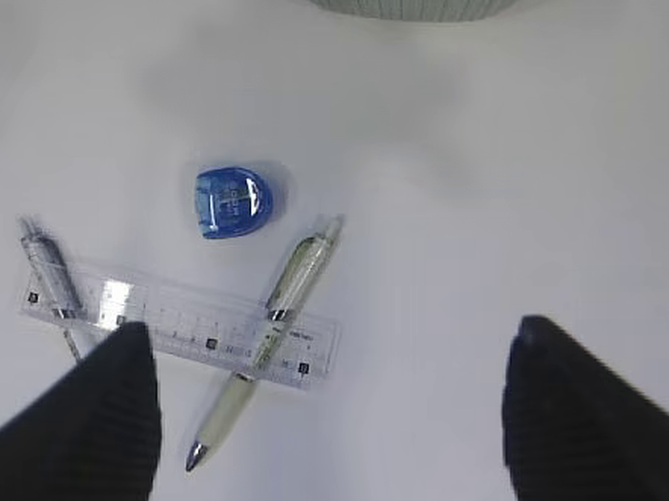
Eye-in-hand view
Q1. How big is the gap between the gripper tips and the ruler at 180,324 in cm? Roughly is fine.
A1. 29

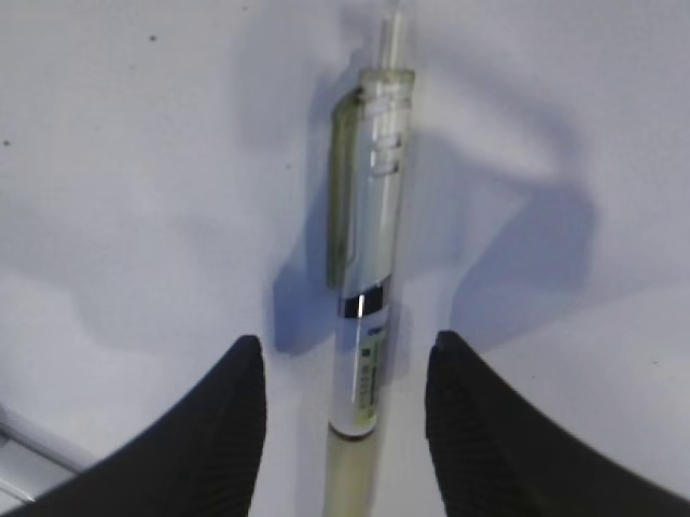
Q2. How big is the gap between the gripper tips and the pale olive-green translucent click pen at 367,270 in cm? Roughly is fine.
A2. 2

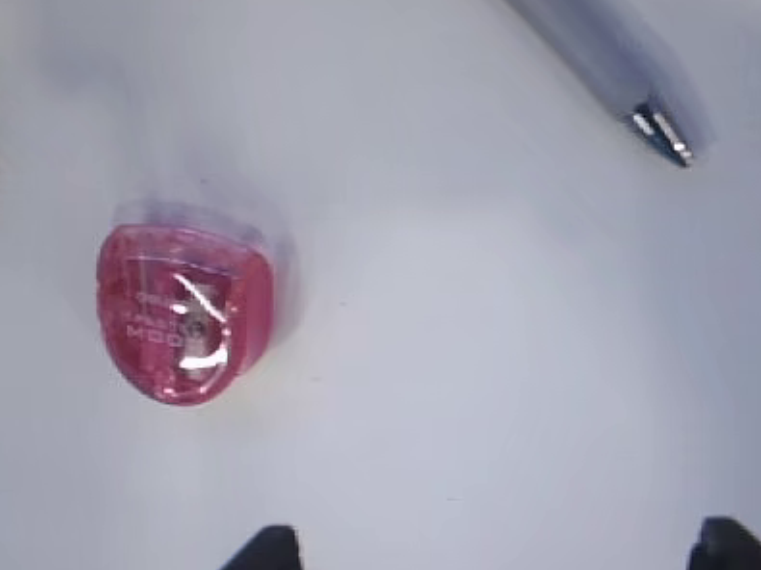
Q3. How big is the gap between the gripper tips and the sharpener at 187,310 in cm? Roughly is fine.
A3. 12

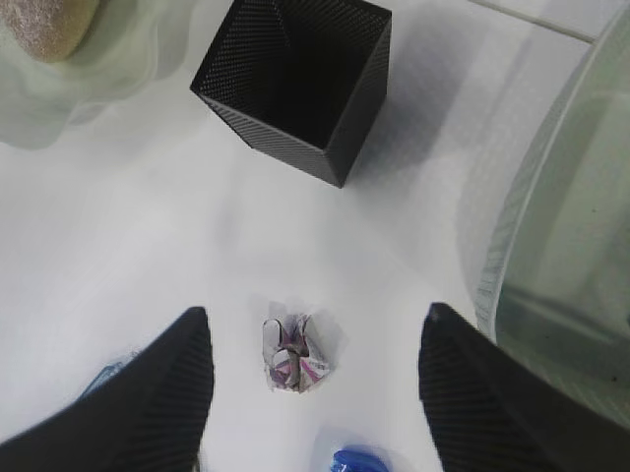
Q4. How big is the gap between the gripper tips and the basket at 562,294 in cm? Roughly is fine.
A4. 23

